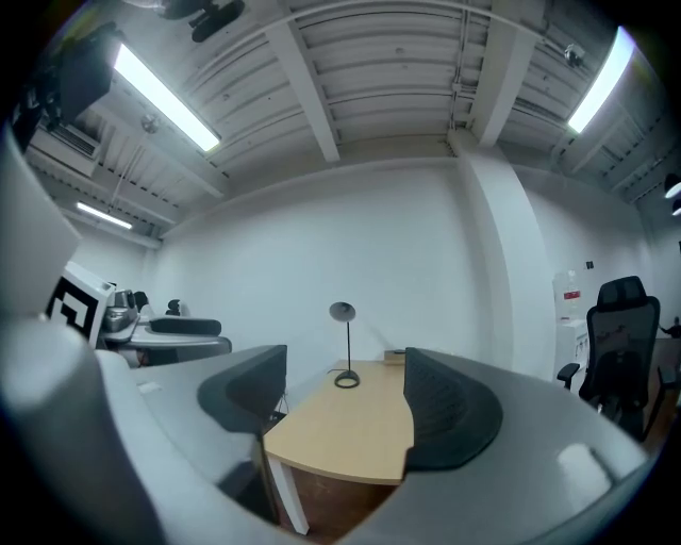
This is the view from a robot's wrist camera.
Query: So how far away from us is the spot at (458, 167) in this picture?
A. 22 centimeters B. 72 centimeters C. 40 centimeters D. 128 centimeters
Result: D.
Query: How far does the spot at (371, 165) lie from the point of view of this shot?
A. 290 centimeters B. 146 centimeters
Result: B.
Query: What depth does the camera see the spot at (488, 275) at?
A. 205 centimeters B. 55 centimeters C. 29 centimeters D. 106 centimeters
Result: D.
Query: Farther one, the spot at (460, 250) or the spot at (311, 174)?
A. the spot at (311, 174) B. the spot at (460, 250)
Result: A.
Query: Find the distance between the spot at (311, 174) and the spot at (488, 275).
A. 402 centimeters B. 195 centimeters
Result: B.
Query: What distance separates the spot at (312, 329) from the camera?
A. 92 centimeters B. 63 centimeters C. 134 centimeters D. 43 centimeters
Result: C.
